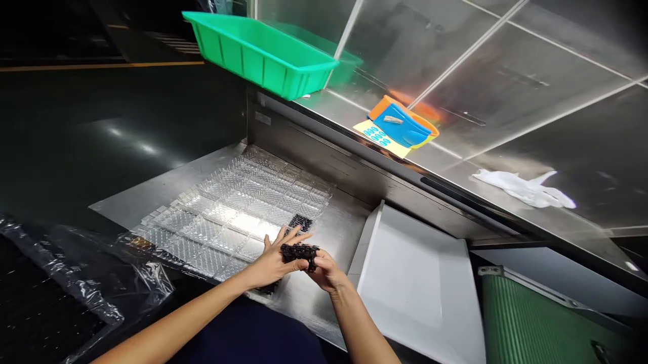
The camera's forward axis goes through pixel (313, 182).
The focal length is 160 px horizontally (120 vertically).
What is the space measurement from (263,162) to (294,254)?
54.7 centimetres

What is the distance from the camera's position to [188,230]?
0.478 meters

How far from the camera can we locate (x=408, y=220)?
0.666 m

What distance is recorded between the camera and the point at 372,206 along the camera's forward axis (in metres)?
0.762

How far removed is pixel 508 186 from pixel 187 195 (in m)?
0.892

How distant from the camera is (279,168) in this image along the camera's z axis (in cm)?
71.1

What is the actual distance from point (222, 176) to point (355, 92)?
0.569m

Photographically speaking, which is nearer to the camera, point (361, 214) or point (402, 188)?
point (402, 188)

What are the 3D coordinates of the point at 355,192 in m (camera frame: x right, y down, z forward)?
(0.197, 0.063, 0.747)

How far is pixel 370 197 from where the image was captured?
0.766m

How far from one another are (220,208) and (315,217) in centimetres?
33.5

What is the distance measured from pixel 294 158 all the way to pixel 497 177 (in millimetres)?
647

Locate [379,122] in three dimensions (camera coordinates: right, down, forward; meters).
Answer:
(0.152, -0.184, 0.365)

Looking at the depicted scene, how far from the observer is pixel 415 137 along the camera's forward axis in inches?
12.96

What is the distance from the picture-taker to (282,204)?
60.8 cm

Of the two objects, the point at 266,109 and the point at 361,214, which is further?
the point at 361,214

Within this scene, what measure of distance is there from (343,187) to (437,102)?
484 mm

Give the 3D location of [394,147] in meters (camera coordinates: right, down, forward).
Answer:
(0.170, -0.097, 0.336)

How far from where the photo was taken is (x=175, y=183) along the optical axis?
56.0cm

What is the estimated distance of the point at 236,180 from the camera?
622mm

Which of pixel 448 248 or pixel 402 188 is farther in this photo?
pixel 448 248
